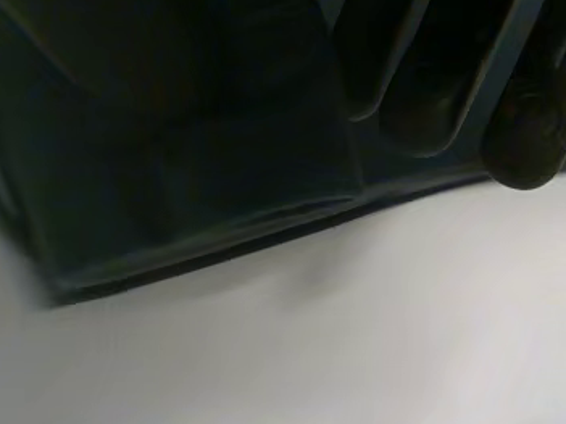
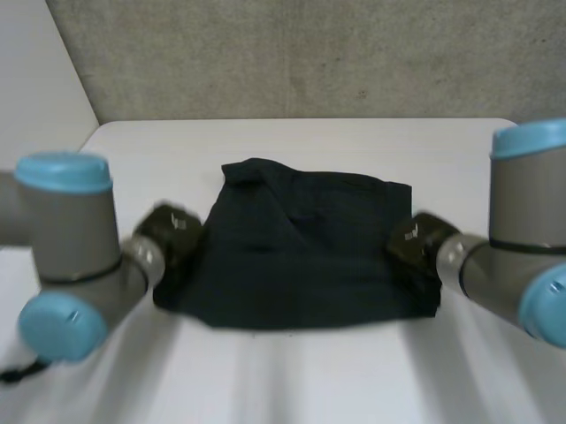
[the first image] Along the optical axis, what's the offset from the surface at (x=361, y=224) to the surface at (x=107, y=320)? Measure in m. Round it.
about -0.04 meters
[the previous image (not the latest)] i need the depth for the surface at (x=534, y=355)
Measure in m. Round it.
about 0.23 meters
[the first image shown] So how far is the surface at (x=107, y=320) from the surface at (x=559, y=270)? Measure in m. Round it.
about 0.17 meters
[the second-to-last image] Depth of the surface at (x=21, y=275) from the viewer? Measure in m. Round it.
about 0.16 meters
